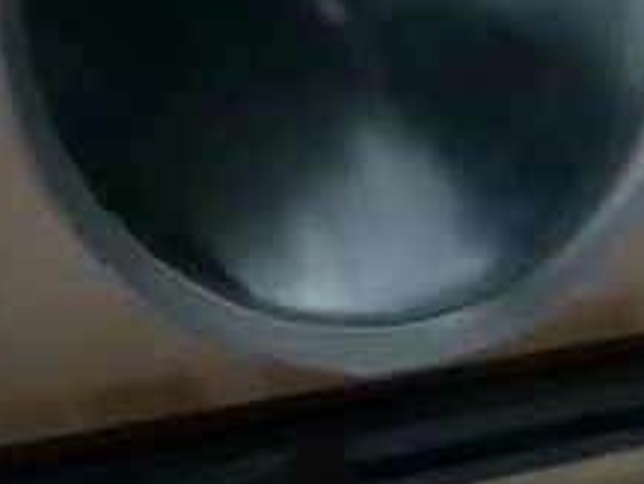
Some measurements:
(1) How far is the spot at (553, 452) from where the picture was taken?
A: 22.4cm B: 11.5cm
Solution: A
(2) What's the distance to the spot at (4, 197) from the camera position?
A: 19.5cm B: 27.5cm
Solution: A
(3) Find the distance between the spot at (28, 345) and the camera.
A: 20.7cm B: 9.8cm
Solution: A
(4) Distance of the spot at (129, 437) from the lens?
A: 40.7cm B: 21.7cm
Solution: B
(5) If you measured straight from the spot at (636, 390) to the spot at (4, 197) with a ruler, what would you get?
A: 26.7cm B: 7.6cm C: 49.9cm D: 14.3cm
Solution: D
